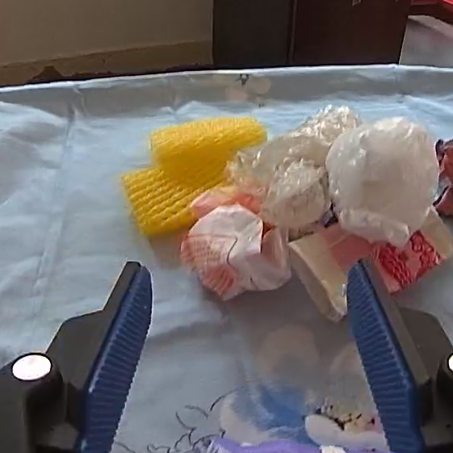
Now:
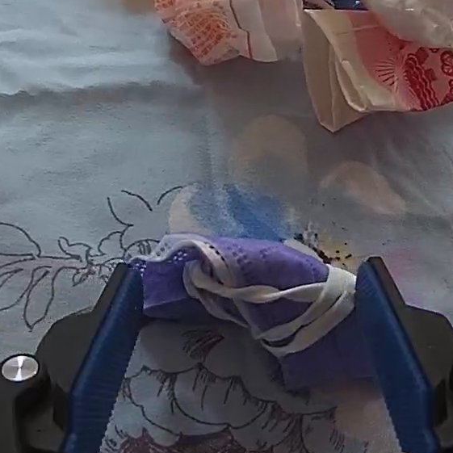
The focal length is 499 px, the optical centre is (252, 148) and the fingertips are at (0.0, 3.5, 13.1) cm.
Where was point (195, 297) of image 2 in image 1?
out of view
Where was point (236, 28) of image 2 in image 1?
[240, 275]
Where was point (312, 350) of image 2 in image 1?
out of view
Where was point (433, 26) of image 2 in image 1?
[391, 232]
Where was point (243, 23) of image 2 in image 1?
[243, 272]
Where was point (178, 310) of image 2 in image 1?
out of view
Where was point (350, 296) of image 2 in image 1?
out of view
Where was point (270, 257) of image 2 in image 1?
out of view
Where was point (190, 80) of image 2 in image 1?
[219, 314]
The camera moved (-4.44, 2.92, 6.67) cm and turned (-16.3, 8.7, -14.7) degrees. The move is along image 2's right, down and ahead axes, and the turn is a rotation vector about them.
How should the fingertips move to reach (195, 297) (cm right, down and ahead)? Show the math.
In image 1: out of view, so can't triangulate
Depth by eye: about 13.1 cm
Right of the camera: about -1.6 cm
Down from the camera: about 4.1 cm
From the fingertips = (right, down, depth) - fingertips = (-1.6, 4.1, 13.1) - (0.0, 3.5, 13.1) = (-1.6, 0.6, 0.0) cm
Between the fingers? yes
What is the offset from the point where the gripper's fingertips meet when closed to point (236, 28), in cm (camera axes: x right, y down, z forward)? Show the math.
In image 1: (240, 275)
Lens distortion: small
Corrected for the turn = (240, 275) rotated by (16.3, -8.7, 14.7) degrees = (151, 116)
Disparity in y = 116 - 28 = 88 px
Pixels from centre = 116 - 148 = -32 px
Depth = (focal length * move down - pixels from centre * move ahead) / disparity = (499 * 2.92 - (-32) * 6.67) / 88 = (1457.08 - (-213.44)) / 88 = 1670.52 / 88 = 19.0 cm
Right of the camera = (x - centre x) * depth / focal length = (236 - 252) * 19.0 / 499 = -0.6 cm
Down from the camera = (y - centre y) * depth / focal length = (28 - 148) * 19.0 / 499 = -4.6 cm
From the fingertips = (right, down, depth) - fingertips = (-0.6, -4.6, 19.0) - (0.0, 3.5, 13.1) = (-0.6, -8.1, 5.9) cm
Between the fingers? no
